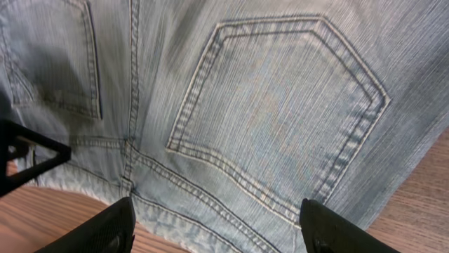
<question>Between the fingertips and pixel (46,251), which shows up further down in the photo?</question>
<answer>In the photo, pixel (46,251) appears further down.</answer>
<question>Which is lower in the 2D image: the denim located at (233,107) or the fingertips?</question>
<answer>The fingertips are lower in the 2D image.</answer>
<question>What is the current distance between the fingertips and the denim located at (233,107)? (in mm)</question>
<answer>I estimate 104 mm.</answer>
